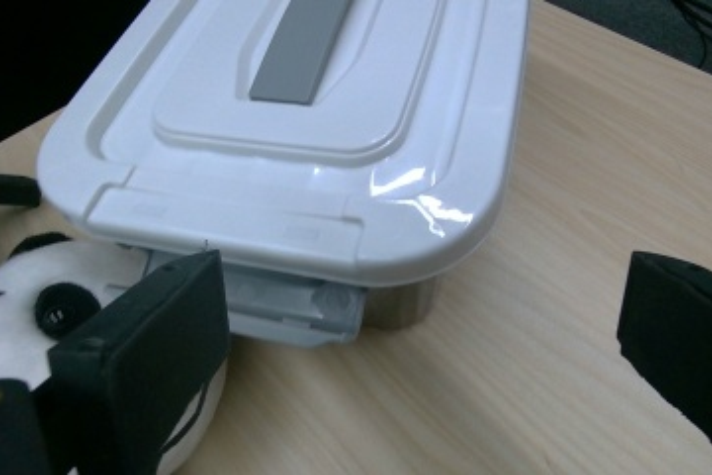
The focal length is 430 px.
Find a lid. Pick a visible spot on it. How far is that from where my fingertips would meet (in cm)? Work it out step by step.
Where the fingertips would meet: at (418, 270), depth ~ 11.2 cm
Lid: at (281, 133), depth ~ 15.0 cm
Forward = object depth - fingertip depth = 15.0 - 11.2 = 3.8 cm
Right of the fingertips ~ -4.5 cm
Down from the fingertips ~ -4.5 cm
Straight-line distance = sqrt(forward**2 + right**2 + down**2) = sqrt(3.8**2 + (-4.5)**2 + (-4.5)**2) = 7.4 cm
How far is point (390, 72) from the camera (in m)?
0.163
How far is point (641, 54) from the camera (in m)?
0.345
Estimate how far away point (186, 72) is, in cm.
17.4
